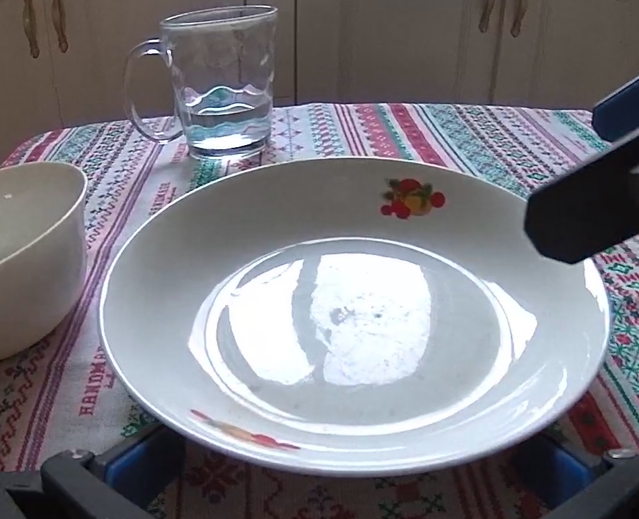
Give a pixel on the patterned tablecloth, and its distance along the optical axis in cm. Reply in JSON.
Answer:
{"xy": [355, 134], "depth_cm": 37.3}

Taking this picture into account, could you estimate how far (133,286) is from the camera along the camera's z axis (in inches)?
7.05

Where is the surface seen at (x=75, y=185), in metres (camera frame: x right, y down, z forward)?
(-0.109, -0.035, 0.207)

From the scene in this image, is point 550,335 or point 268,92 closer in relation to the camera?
point 550,335

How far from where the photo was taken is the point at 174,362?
0.164 m

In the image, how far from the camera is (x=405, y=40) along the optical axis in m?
0.853

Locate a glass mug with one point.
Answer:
[220,80]

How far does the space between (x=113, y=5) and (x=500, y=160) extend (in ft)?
2.481

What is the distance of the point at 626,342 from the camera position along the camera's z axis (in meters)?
0.181

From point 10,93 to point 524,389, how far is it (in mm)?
1015

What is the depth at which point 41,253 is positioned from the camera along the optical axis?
163mm

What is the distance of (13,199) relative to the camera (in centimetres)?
22.0

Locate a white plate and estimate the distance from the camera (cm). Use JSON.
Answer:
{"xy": [355, 316], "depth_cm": 19.6}

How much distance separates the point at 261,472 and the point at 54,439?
76 millimetres

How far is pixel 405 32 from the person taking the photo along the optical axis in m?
0.845

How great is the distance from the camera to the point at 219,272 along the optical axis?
0.213 meters

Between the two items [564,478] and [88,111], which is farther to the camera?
[88,111]

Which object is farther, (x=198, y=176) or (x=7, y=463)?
(x=198, y=176)

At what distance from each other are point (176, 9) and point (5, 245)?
716 mm

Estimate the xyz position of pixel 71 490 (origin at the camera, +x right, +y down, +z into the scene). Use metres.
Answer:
(-0.048, 0.042, 0.079)
